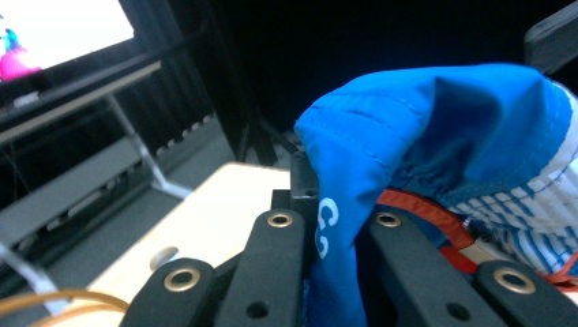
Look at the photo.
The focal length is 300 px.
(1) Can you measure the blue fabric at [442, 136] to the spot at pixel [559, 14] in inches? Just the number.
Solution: 4.2
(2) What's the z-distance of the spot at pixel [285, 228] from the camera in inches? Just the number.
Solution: 2.9
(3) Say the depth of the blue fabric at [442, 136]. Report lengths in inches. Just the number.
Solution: 3.7
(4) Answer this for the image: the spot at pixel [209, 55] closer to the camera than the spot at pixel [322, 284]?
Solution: no
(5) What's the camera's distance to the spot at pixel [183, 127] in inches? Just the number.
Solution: 96.4
